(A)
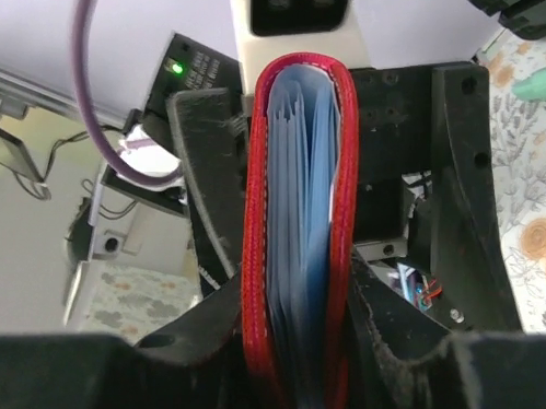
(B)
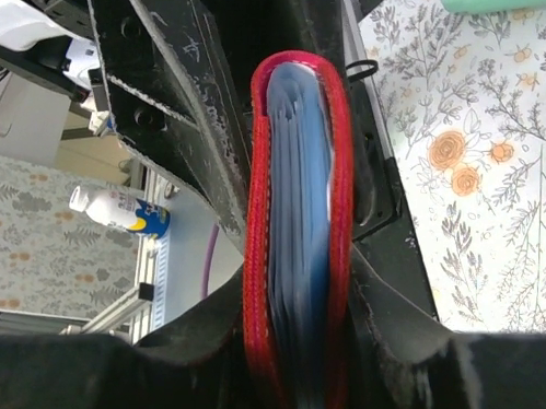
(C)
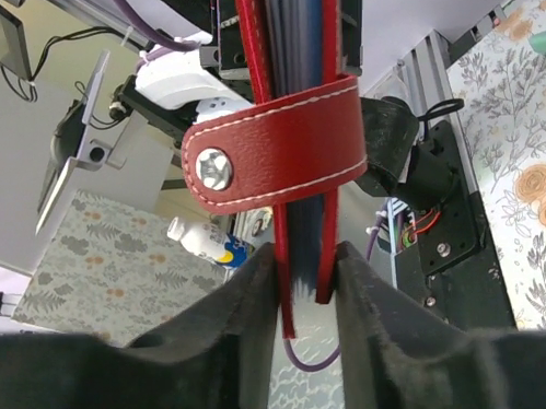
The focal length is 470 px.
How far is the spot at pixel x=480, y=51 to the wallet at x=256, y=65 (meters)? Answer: approximately 0.559 meters
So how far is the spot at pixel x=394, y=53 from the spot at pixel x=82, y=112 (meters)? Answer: approximately 0.482 meters
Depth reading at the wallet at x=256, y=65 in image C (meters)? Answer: approximately 0.118 meters
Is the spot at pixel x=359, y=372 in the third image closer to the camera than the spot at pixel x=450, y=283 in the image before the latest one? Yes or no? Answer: yes
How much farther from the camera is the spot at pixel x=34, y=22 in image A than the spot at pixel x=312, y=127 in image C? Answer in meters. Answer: 0.569 meters
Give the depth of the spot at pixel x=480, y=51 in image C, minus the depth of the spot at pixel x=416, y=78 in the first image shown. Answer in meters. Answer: 0.382 meters
